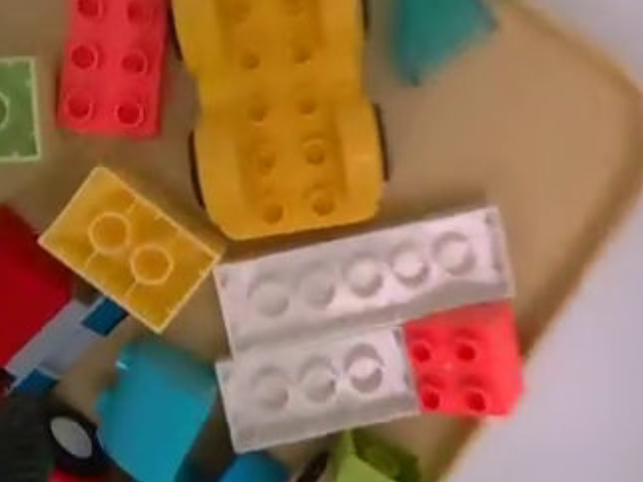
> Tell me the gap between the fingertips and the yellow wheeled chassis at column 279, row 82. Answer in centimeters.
17.1 centimeters.
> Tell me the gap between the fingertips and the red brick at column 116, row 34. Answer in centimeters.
19.9 centimeters.
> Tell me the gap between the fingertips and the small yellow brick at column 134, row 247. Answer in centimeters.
17.7 centimeters.
